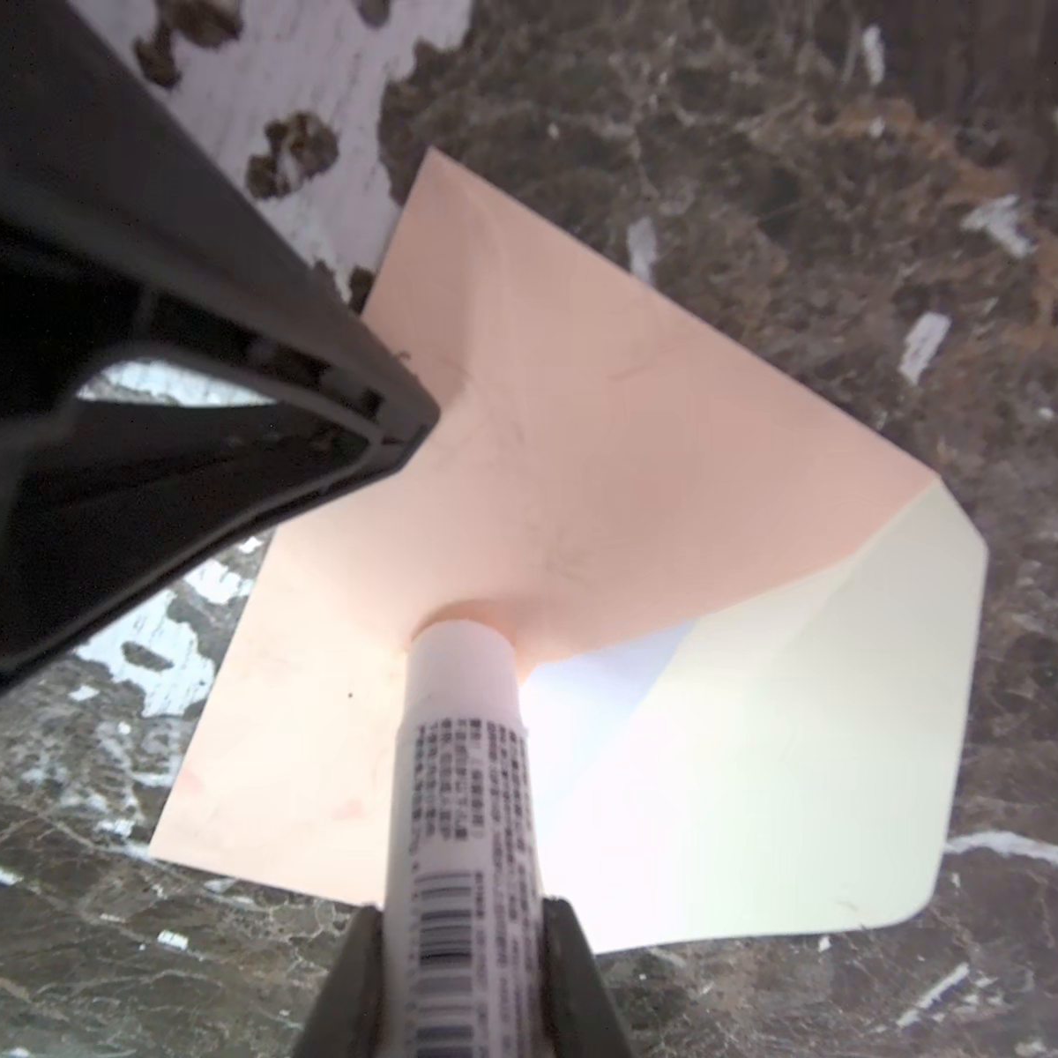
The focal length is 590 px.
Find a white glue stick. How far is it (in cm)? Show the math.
Position in the image: (462, 778)
Edges: (389, 838), (535, 838)
Size in pixels = 535 - 389 = 146 px
Real size ~ 2.2 cm
Distance from the camera = focal length * real size / size in pixels = 590 * 2.2 / 146 = 8.9 cm
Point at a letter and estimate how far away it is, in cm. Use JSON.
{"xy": [603, 677], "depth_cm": 13.3}
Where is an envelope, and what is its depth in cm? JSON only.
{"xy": [530, 413], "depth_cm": 10.7}
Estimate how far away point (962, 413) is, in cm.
11.3
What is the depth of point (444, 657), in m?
0.111
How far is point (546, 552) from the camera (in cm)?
11.9
